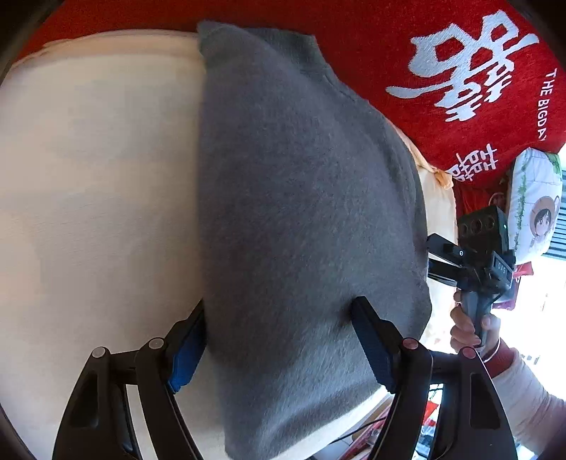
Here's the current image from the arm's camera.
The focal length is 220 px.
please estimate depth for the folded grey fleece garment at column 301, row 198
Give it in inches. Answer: 4.3
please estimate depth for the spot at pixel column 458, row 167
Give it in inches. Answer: 13.4
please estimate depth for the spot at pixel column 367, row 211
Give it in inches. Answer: 5.1
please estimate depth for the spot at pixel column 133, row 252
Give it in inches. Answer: 3.5
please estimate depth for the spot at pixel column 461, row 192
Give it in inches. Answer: 19.7
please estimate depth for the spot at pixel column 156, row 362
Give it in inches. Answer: 2.3
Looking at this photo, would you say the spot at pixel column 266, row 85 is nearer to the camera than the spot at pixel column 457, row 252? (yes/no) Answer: Yes
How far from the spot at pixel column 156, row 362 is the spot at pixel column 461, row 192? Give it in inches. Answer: 30.1
